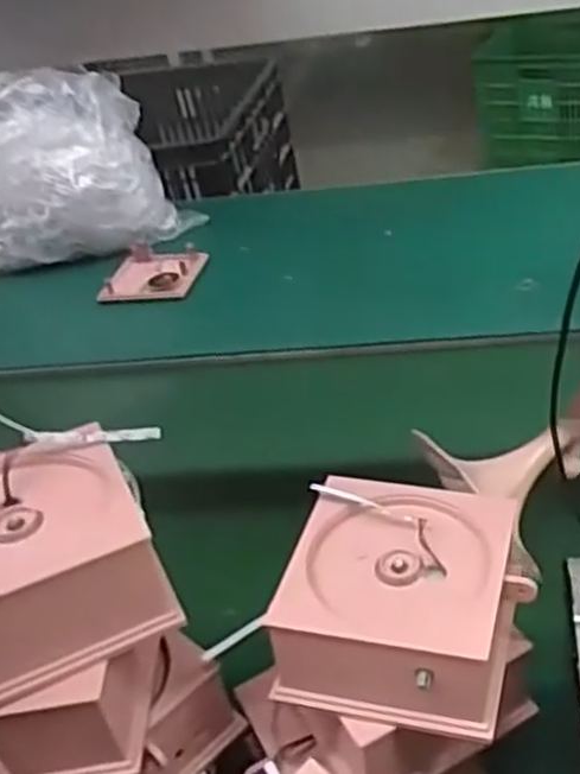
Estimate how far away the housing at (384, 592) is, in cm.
44.2
